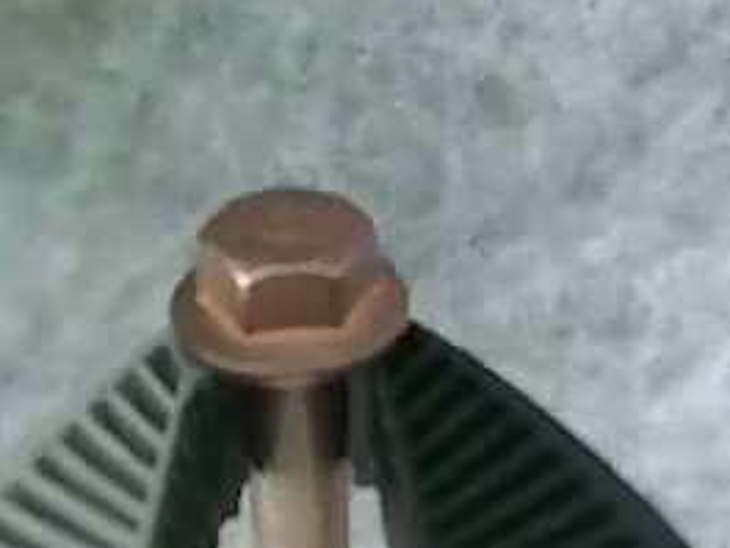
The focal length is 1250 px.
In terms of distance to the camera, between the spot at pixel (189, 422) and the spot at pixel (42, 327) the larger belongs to the spot at pixel (42, 327).
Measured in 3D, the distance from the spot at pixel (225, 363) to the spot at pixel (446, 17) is 41 mm.
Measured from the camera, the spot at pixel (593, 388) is 135 mm away.
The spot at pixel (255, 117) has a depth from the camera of 130 mm.
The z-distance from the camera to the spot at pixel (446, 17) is 124 mm.
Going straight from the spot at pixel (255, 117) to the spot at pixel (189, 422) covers 37 mm.
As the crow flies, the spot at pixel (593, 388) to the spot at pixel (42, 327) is 61 mm.
